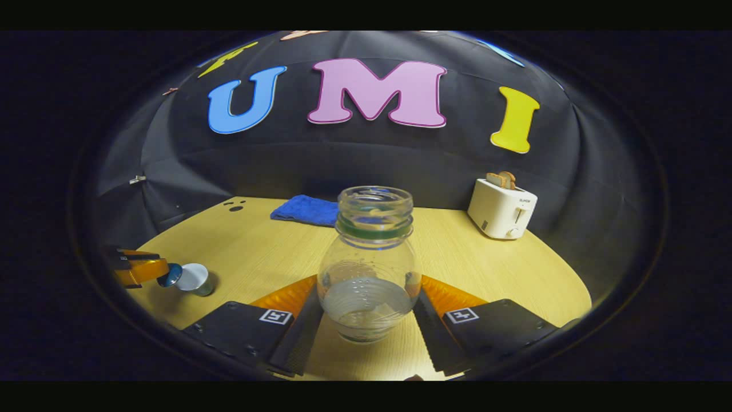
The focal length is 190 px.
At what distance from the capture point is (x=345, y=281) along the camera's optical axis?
3.97 inches

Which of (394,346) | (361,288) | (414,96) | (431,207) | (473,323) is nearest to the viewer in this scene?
(473,323)

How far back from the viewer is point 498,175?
1.359ft

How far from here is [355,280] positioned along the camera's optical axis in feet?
0.33

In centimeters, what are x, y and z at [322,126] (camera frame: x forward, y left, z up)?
(47.1, 11.2, 31.9)

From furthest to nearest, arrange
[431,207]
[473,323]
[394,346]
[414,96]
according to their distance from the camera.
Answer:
[431,207] > [414,96] > [394,346] > [473,323]

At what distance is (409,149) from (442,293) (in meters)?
0.49

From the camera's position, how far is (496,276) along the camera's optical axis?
27.6cm

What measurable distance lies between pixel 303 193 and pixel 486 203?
1.880ft

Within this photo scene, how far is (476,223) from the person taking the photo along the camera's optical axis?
0.49 meters

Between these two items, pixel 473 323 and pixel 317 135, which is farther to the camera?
pixel 317 135

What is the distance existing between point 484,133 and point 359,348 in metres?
0.64

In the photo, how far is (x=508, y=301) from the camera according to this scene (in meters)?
0.07

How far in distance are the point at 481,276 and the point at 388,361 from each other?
239 millimetres

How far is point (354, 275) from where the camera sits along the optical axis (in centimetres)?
9.9

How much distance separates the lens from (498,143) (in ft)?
1.38

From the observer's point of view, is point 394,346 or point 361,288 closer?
point 361,288

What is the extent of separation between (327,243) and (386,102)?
0.44 m

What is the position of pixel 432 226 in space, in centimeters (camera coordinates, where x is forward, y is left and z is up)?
(47.1, -18.5, -0.6)

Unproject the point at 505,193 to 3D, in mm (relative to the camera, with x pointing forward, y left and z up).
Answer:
(350, -343, 84)

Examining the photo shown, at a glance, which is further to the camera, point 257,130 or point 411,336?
point 257,130

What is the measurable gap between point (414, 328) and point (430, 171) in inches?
19.08

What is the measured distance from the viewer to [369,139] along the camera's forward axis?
0.49m
